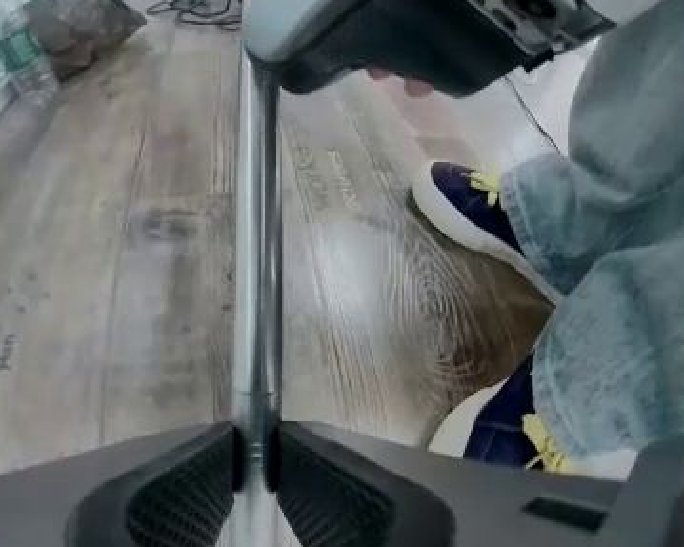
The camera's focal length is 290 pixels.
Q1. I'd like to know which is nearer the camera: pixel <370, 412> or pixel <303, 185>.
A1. pixel <370, 412>

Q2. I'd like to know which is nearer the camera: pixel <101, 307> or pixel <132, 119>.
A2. pixel <101, 307>

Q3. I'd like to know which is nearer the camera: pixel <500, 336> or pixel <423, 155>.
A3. pixel <500, 336>

